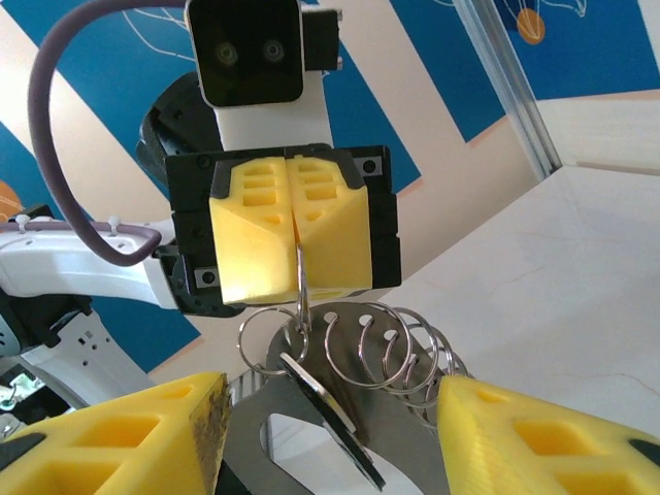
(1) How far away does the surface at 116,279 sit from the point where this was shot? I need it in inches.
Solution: 12.7 inches
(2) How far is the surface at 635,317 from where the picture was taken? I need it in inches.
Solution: 17.1 inches
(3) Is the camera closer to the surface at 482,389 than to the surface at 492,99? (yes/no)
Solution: yes
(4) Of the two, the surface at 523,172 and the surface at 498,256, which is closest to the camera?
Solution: the surface at 498,256
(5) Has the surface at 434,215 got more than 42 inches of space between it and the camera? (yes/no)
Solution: no
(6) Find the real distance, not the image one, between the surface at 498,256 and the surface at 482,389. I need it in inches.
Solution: 24.9 inches
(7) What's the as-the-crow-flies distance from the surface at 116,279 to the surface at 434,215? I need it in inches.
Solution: 25.2 inches
